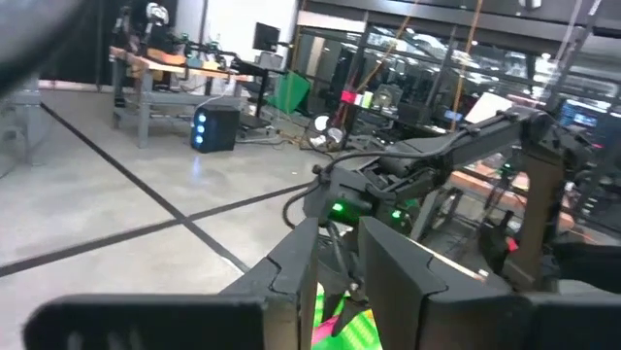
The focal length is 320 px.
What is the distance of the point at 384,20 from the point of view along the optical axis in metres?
4.686

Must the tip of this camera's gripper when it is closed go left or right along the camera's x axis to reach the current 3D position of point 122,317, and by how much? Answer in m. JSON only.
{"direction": "left", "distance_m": 0.032}

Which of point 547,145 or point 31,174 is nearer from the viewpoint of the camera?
point 547,145

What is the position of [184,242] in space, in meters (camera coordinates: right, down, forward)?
(-0.826, 0.418, 2.028)

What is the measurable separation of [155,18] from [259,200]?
79.14 inches

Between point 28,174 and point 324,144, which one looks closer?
point 28,174

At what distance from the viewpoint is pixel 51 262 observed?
161.0cm

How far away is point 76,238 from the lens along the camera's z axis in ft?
5.939

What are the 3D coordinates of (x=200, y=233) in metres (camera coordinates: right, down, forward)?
(-0.771, 0.384, 2.159)

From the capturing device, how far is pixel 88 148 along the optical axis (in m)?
2.955

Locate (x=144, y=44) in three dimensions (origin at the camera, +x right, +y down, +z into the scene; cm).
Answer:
(-164.9, -130.7, 305.1)

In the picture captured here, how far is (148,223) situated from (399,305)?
7.732 ft

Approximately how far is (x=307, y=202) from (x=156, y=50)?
132.07 inches

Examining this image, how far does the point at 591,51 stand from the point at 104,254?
196.11 inches

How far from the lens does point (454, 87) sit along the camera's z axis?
4.268 m

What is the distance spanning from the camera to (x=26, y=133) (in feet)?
8.460

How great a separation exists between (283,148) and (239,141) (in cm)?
65.0

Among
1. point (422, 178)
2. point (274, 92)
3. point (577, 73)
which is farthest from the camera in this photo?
point (274, 92)

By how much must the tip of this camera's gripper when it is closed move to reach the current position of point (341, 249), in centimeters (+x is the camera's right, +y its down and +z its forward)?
(2.6, 7.1, 28.7)

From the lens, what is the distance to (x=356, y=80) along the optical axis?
16.124 ft

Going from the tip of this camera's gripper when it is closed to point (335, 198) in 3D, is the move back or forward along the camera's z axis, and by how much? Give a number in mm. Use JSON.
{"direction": "forward", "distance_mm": 267}

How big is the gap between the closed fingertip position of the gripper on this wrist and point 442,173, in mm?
324

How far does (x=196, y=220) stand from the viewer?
7.546ft

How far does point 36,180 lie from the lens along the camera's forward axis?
2.252 m

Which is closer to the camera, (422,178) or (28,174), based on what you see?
(422,178)

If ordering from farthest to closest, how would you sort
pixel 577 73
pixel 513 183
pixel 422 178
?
1. pixel 577 73
2. pixel 513 183
3. pixel 422 178

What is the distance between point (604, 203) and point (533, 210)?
211.9 cm
